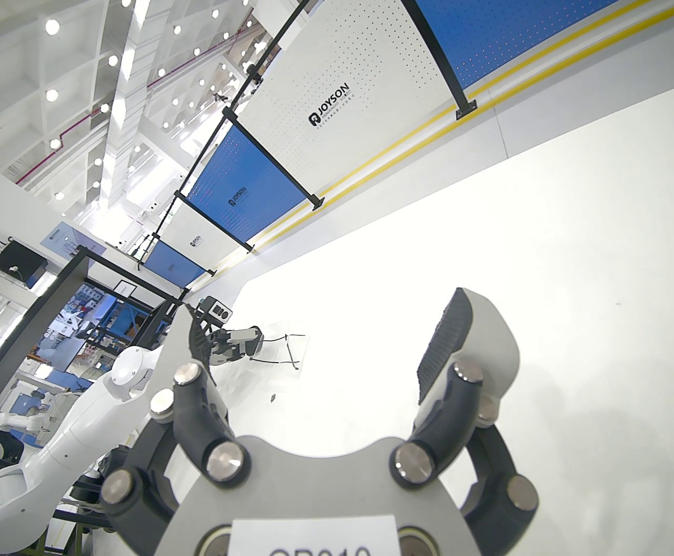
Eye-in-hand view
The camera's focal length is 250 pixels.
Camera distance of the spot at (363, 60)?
Estimated at 1441 mm.
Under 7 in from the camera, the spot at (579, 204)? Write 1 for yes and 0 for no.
0
